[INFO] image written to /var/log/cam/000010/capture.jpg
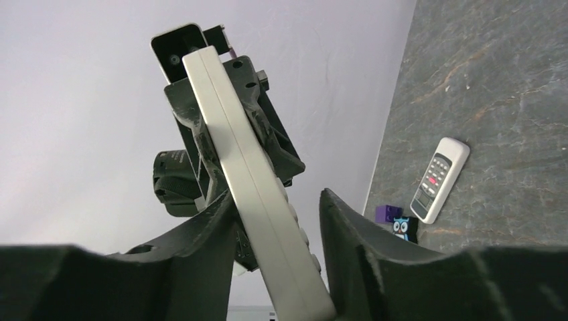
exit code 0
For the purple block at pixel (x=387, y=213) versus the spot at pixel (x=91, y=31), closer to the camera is the purple block at pixel (x=387, y=213).
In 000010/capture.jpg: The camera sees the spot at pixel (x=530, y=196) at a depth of 12.4 in.
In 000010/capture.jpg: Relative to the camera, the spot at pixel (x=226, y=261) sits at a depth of 4.4 in.
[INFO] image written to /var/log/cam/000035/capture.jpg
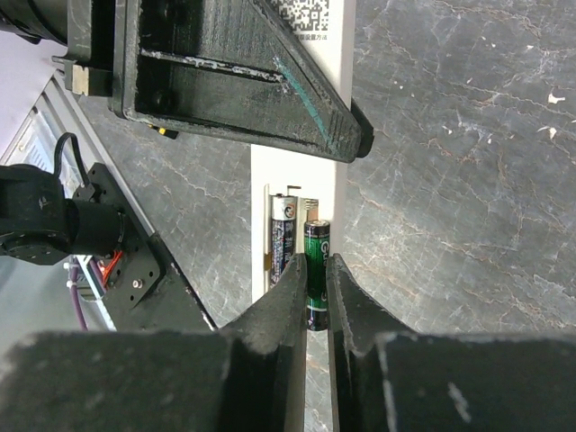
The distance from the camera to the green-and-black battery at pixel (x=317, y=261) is 5.6 in.
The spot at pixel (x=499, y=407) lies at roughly 1.1 in from the camera.
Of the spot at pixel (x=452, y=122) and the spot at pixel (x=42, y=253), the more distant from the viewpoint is the spot at pixel (x=42, y=253).
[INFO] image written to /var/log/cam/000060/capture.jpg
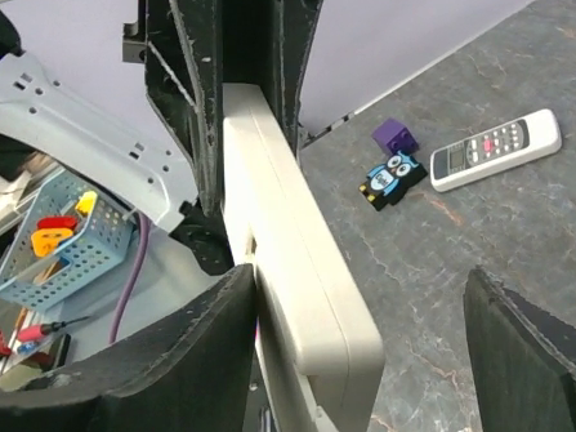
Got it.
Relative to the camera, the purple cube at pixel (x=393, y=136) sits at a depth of 24.6 in.
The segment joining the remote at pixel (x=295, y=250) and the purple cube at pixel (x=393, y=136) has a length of 20.2 in.
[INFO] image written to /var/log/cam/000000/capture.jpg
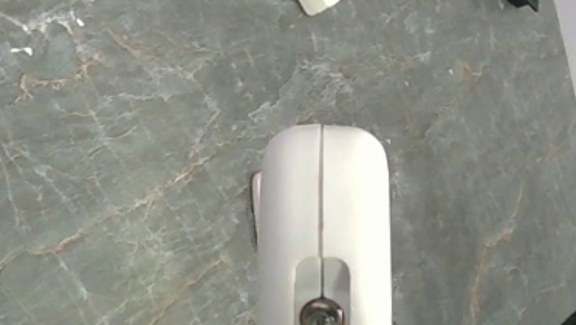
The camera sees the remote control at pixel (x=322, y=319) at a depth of 3.3 in.
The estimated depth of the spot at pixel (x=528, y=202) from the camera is 24.7 in.
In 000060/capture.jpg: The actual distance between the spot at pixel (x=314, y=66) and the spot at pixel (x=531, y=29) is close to 12.0 in.
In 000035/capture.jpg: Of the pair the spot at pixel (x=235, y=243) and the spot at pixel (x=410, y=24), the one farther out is the spot at pixel (x=235, y=243).
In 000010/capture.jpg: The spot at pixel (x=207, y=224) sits 3.8 in from the camera.
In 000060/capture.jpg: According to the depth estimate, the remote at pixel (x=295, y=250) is 5.4 in from the camera.
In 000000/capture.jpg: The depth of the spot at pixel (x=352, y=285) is 3.3 in.
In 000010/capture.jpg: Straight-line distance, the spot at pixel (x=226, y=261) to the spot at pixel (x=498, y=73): 17.6 in.
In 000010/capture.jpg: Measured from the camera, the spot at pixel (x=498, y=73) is 15.3 in away.
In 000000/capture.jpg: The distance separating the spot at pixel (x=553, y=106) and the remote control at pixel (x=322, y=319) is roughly 27.4 in.
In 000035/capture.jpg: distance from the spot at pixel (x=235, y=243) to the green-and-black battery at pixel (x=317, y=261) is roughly 10.6 in
